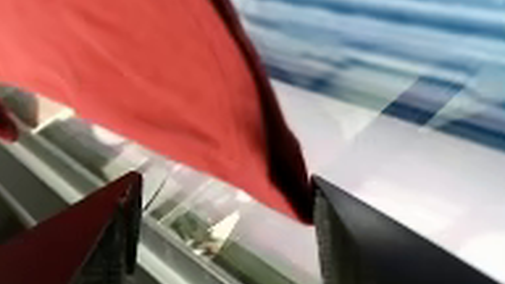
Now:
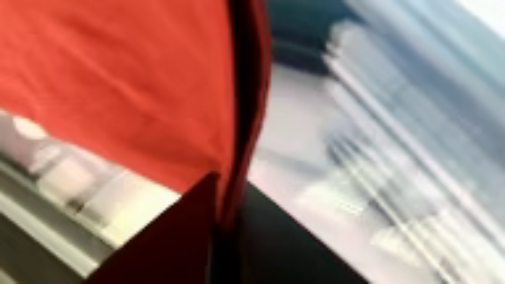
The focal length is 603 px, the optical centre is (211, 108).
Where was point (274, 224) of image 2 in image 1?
on the gripper
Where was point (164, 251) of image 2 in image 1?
on the gripper
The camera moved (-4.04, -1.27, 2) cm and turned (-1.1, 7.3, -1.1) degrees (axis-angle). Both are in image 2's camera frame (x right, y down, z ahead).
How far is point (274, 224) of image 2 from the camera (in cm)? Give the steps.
Same point in image 1: it moves with the camera, so can't triangulate
Depth by eye ≈ 15.5 cm
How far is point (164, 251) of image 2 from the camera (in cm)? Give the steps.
Same point in image 1: it moves with the camera, so can't triangulate
Depth by eye ≈ 14.0 cm
